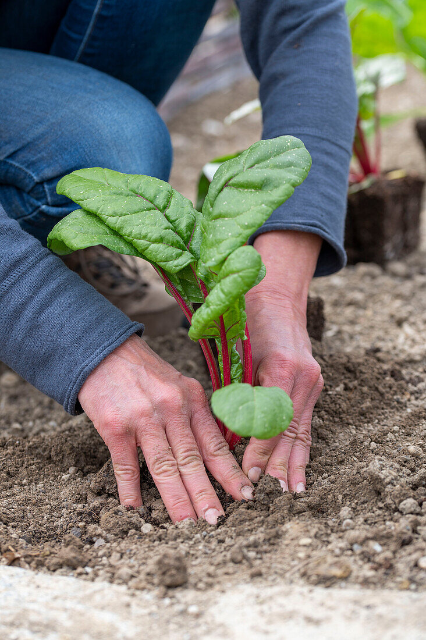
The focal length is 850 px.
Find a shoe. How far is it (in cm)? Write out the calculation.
Position in the image: (128, 287)
Edge pixels: (74, 251), (179, 324)
Apparent size = √((179 - 74)² + (324 - 251)²) = 128 px
Physical size ≈ 14.3 cm
Depth = focal length · physical size / apparent size = 850 · 14.3 / 128 = 95.0 cm
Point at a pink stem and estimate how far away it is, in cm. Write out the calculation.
Position in the image: (202, 341)
Edge pixels: (160, 269), (223, 430)
Apparent size = √((223 - 160)² + (430 - 269)²) = 173 px
Physical size ≈ 12.8 cm
Depth = focal length · physical size / apparent size = 850 · 12.8 / 173 = 62.9 cm
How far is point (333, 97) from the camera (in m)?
0.726
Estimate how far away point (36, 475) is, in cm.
66.4
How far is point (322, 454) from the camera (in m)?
0.645
